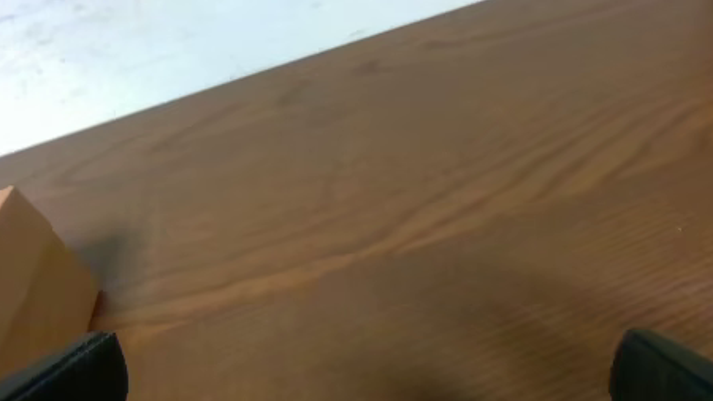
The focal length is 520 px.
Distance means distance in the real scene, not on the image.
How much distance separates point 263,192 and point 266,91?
0.605 feet

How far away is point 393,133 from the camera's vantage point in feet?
1.43

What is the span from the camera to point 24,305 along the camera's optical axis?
0.30m

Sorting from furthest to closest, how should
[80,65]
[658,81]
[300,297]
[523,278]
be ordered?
[80,65] > [658,81] > [300,297] > [523,278]

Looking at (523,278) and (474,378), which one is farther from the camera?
(523,278)

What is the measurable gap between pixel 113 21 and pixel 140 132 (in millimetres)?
121

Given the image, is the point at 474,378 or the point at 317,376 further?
the point at 317,376

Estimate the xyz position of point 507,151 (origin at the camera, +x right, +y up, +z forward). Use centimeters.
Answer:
(11.4, 3.7, 38.2)

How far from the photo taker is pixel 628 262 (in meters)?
0.28

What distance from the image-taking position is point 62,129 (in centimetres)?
60.8

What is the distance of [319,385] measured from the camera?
276mm

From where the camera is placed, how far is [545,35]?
50.2 cm

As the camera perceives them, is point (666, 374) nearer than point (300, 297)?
Yes

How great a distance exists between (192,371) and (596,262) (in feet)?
0.79

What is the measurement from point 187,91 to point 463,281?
441 mm

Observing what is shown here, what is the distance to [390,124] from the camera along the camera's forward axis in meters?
0.45

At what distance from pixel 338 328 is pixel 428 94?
256mm

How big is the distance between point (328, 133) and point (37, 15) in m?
0.34

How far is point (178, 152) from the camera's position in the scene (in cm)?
50.8

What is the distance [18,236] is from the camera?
30.9cm

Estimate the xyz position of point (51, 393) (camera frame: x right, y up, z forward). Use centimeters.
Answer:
(-4.5, -2.9, 7.7)

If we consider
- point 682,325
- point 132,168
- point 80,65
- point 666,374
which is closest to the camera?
point 666,374

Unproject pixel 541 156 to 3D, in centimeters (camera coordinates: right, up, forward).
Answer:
(13.3, 3.2, 36.8)
